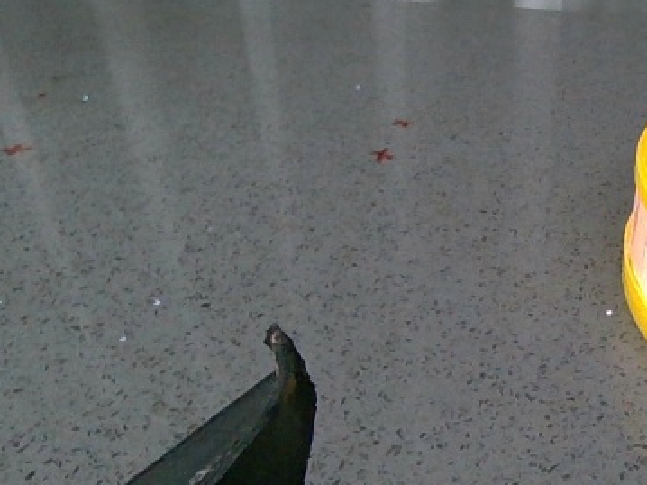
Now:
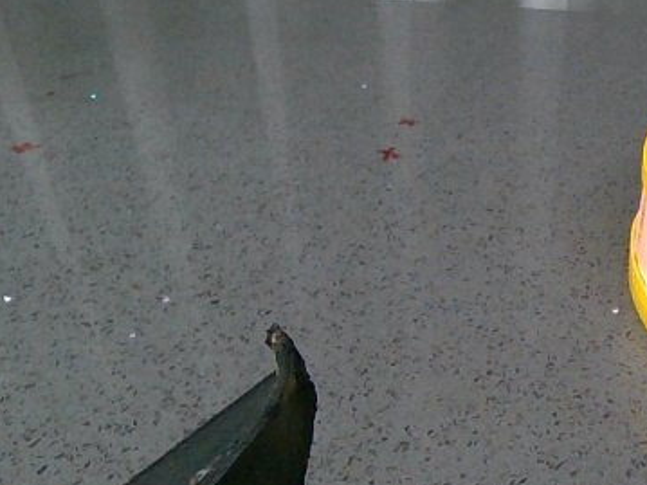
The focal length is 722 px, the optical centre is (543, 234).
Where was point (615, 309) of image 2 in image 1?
[609, 310]
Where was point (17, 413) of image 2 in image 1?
[5, 418]
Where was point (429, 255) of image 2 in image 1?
[422, 256]
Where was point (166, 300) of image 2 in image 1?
[157, 303]
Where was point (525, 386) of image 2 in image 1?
[518, 389]
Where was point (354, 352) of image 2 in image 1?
[346, 355]
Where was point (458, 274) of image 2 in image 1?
[451, 276]
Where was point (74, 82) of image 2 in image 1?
[67, 83]
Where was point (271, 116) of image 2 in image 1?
[264, 117]
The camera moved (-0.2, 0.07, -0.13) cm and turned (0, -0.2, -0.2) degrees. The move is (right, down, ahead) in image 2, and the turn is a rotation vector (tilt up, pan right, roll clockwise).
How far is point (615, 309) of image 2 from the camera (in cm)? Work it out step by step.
Match in image 1: (609, 310)
Lens distortion: small
Without the rotation = (609, 310) rotated by (0, 0.2, 0.2) degrees = (611, 310)
Parallax in x = 611 - 615 = -4 px, too small to triangulate
Depth by eye ≈ 31.5 cm
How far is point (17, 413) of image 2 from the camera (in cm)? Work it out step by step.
Match in image 1: (5, 418)
Lens distortion: too large to triangulate
Depth by eye ≈ 24.9 cm
